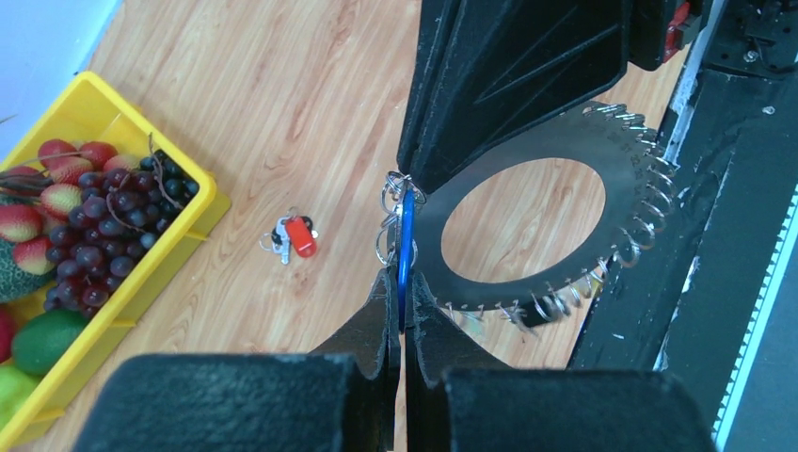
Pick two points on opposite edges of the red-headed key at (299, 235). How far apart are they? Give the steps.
Actual size ≈ 4.6 cm
Endpoints: (291, 218), (310, 256)
Size in the image = sqrt((310 - 291)^2 + (256 - 218)^2) = 42 px
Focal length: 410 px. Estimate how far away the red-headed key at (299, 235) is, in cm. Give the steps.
Depth = focal length * actual size / size in the image = 410 * 4.6 / 42 = 44.9 cm
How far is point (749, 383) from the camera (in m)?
0.334
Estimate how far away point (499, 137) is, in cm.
14.4
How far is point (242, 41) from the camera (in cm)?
51.2
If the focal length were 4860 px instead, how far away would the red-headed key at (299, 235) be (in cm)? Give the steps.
Depth = focal length * actual size / size in the image = 4860 * 4.6 / 42 = 532.3 cm
